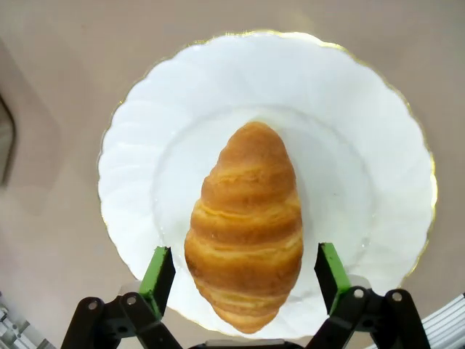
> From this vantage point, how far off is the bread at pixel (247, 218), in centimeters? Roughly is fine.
12cm
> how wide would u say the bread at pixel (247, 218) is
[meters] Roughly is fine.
0.06m
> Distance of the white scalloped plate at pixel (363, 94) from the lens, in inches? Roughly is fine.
4in
